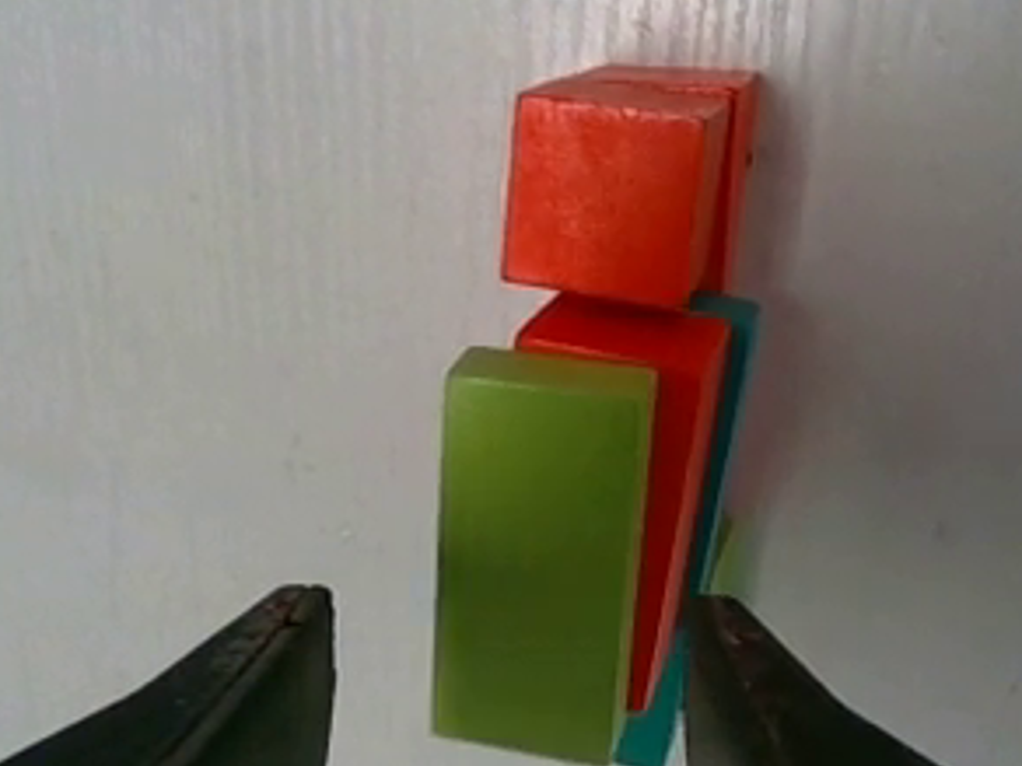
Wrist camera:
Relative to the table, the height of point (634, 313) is forty-five millimetres.
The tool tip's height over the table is ninety-four millimetres.
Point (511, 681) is seventy-four millimetres above the table.
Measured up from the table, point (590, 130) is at fifty millimetres.
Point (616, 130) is fifty millimetres above the table.
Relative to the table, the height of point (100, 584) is zero millimetres.
